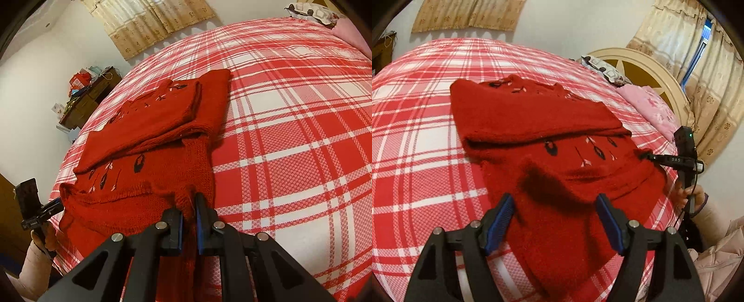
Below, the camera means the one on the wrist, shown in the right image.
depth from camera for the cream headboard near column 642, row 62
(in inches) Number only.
40.8

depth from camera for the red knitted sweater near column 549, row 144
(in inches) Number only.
7.7

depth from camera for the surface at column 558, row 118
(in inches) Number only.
8.9

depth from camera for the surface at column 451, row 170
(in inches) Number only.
4.5

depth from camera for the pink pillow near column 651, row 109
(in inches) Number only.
30.5

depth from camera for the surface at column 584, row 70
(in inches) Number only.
40.9

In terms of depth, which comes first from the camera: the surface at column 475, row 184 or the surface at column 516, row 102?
surface at column 475, row 184

